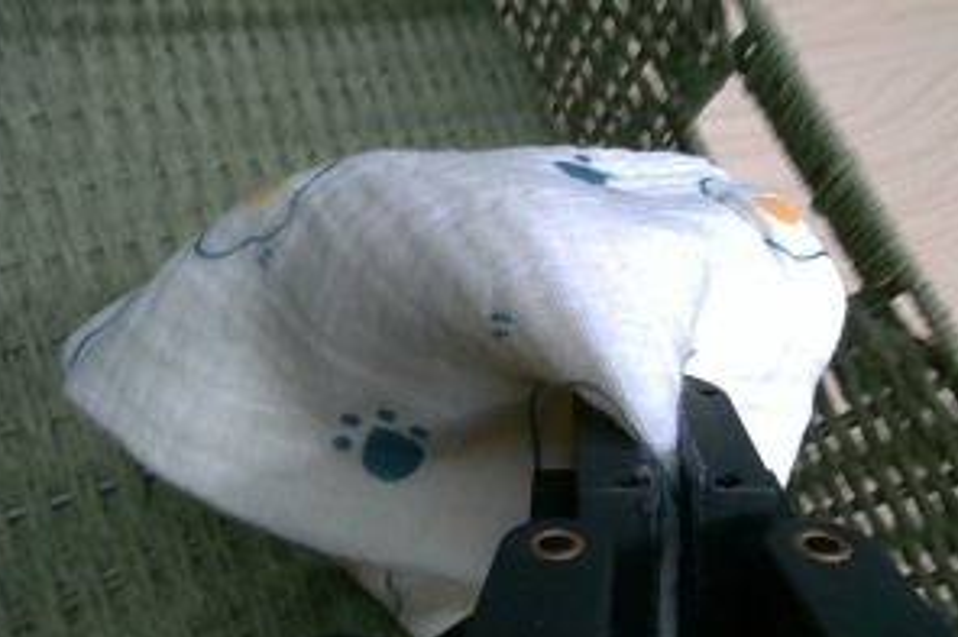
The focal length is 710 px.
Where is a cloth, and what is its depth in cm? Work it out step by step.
Location: (331, 370)
Edge pixels: (180, 485), (794, 212)
Size in pixels = √((794 - 180)² + (485 - 212)²) = 672 px
Physical size ≈ 12.4 cm
Distance from the camera = focal length × physical size / size in pixels = 710 × 12.4 / 672 = 13.1 cm
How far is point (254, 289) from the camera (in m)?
0.122
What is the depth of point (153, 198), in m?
0.237
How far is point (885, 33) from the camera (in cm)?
47.9
